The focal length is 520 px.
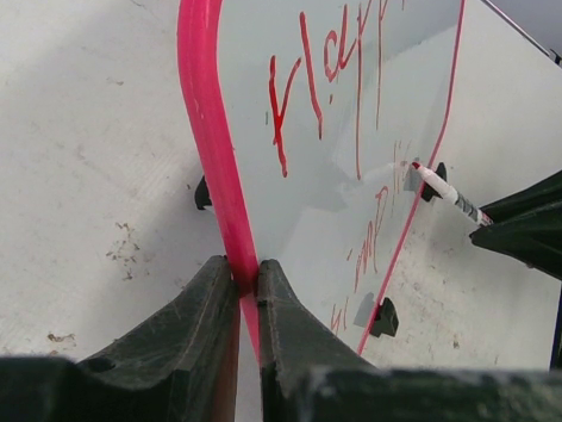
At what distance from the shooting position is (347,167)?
8.22 inches

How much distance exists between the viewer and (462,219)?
470 millimetres

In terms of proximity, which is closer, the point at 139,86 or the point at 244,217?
the point at 244,217

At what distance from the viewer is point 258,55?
0.377ft

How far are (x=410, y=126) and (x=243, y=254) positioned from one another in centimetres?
22.3

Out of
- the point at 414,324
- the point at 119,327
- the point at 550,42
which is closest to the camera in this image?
the point at 119,327

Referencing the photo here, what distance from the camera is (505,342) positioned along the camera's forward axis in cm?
43.8

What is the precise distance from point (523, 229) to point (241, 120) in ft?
0.929

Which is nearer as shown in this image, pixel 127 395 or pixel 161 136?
pixel 127 395

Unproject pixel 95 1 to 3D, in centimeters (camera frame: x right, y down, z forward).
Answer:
(-14.0, -15.8, 38.4)

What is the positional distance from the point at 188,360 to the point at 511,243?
1.075 feet

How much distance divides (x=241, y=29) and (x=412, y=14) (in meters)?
0.176

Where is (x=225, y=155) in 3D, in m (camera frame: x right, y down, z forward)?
(-0.012, -0.012, 0.110)

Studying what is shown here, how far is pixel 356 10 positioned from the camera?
6.74 inches

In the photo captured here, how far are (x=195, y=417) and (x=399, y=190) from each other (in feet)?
0.964

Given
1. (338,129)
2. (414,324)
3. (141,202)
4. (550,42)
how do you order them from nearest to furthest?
(338,129), (141,202), (414,324), (550,42)

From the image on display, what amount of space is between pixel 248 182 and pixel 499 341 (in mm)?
384

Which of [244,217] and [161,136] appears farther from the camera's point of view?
[161,136]

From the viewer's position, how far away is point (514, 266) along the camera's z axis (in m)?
0.479

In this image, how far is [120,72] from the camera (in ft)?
1.214

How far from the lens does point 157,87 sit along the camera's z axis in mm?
379

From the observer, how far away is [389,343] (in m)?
0.385

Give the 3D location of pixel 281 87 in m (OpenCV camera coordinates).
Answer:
(0.000, -0.031, 0.130)
